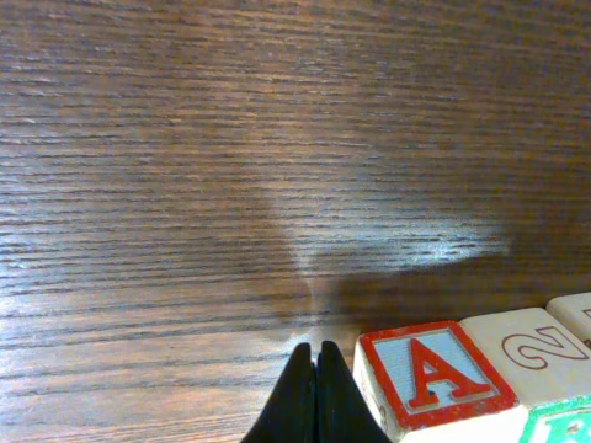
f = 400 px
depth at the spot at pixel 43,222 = 8.1 cm.
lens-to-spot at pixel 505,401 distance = 8.4 cm.
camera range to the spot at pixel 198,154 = 8.0 cm.
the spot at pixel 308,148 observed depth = 8.4 cm.
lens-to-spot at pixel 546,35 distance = 8.1 cm.
